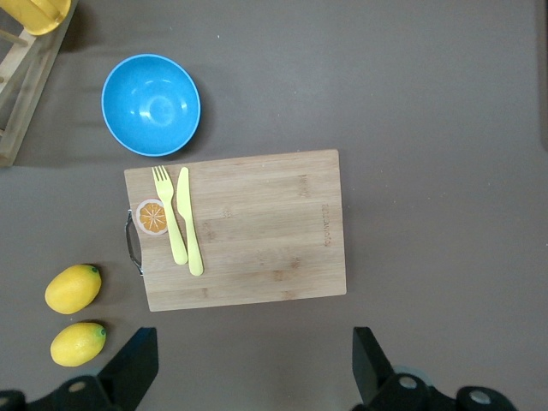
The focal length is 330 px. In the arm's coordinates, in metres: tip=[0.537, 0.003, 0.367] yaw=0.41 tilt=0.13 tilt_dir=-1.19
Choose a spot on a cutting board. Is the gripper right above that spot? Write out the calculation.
Cutting board: pixel (269, 210)
Going straight down, the gripper lands at: (271, 198)
Gap right in the image ≈ -0.003 m
Gap up in the image ≈ -0.019 m
Image right, in the arm's axes = (cos(yaw), sin(yaw)) = (cos(0.41), sin(0.41)) = (0.917, 0.399)
Image up, in the arm's axes = (-sin(yaw), cos(yaw)) = (-0.399, 0.917)
Move = gap right * image right + gap up * image up = -0.003 * (0.917, 0.399) + (-0.019) * (-0.399, 0.917) = (0.005, -0.019) m
Goal = tip + move = (0.537, 0.003) + (0.005, -0.019) = (0.542, -0.016) m
Length of the move = sqrt(0.005^2 + (-0.019)^2) = 0.01965 m
Lined up (within 0.02 m)? 0.01965 < 0.02, so yes
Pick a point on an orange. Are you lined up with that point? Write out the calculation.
Orange: pixel (151, 214)
Going straight down, the gripper lands at: (271, 198)
Gap right in the image ≈ -0.187 m
Gap up in the image ≈ -0.021 m
Image right, in the arm's axes = (cos(yaw), sin(yaw)) = (cos(0.41), sin(0.41)) = (0.917, 0.399)
Image up, in the arm's axes = (-sin(yaw), cos(yaw)) = (-0.399, 0.917)
Move = gap right * image right + gap up * image up = -0.187 * (0.917, 0.399) + (-0.021) * (-0.399, 0.917) = (-0.163, -0.094) m
Goal = tip + move = (0.537, 0.003) + (-0.163, -0.094) = (0.374, -0.091) m
Length of the move = sqrt((-0.163)^2 + (-0.094)^2) = 0.188 m
Lined up (within 0.02 m)? 0.188 >= 0.02, so no
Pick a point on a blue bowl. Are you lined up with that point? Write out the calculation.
Blue bowl: pixel (149, 98)
Going straight down, the gripper lands at: (271, 198)
Gap right in the image ≈ -0.176 m
Gap up in the image ≈ 0.150 m
Image right, in the arm's axes = (cos(yaw), sin(yaw)) = (cos(0.41), sin(0.41)) = (0.917, 0.399)
Image up, in the arm's axes = (-sin(yaw), cos(yaw)) = (-0.399, 0.917)
Move = gap right * image right + gap up * image up = -0.176 * (0.917, 0.399) + 0.150 * (-0.399, 0.917) = (-0.221, 0.067) m
Goal = tip + move = (0.537, 0.003) + (-0.221, 0.067) = (0.316, 0.070) m
Length of the move = sqrt((-0.221)^2 + 0.067^2) = 0.231 m
Lined up (within 0.02 m)? 0.231 >= 0.02, so no
